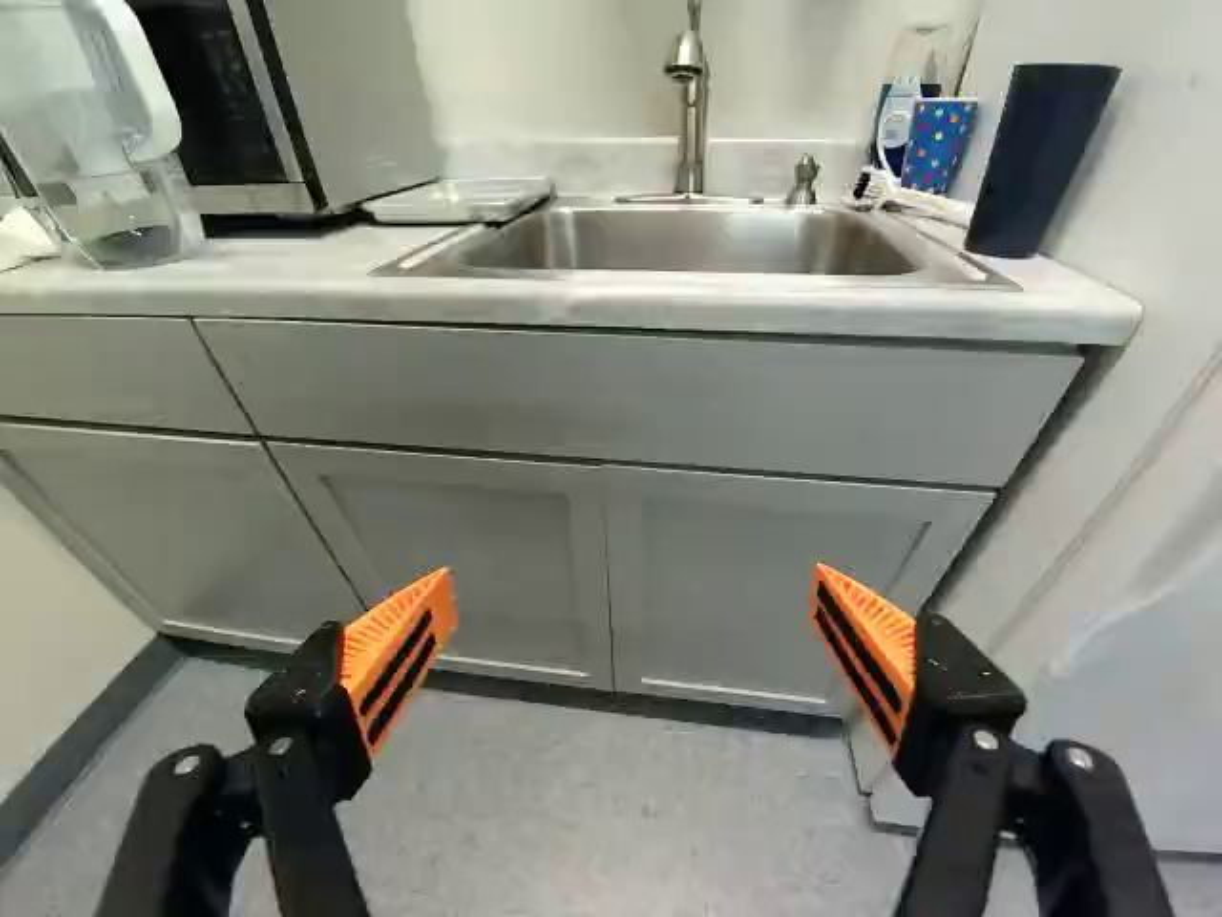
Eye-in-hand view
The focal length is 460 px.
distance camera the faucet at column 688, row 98 ~68.6 cm
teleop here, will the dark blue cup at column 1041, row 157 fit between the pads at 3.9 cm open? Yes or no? no
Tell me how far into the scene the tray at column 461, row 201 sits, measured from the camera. ~68.7 cm
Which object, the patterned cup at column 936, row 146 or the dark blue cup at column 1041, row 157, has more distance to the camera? the patterned cup
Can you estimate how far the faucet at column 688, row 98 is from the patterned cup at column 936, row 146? ~37.4 cm
